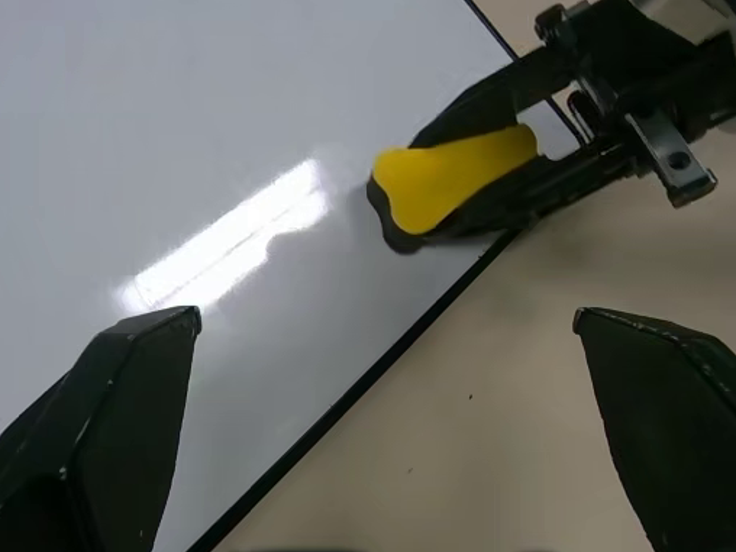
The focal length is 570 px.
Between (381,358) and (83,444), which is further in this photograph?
(381,358)

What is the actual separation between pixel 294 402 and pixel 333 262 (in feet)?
0.185

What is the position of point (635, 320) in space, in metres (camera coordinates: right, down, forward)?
(0.042, 0.007, 0.091)

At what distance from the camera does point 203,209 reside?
199 millimetres

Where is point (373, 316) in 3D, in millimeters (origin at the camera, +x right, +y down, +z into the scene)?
(2, 15, 218)

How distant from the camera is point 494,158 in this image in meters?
0.217

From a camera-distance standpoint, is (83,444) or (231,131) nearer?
(83,444)

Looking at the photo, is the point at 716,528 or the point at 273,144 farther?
the point at 273,144

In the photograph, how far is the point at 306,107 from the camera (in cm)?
24.0

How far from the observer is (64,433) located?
59mm

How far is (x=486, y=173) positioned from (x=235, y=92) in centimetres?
10.4

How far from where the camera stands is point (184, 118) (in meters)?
0.212

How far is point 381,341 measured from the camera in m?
0.216

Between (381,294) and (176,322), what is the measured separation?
0.449ft

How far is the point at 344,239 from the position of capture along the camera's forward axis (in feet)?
0.737

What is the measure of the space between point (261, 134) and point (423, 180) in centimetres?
6.8

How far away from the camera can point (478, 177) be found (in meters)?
0.215

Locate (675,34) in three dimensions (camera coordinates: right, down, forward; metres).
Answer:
(0.094, -0.074, 0.177)

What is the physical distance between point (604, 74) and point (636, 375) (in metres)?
0.136

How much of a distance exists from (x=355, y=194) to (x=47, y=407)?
0.181 metres

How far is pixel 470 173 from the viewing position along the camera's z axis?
21.5 centimetres
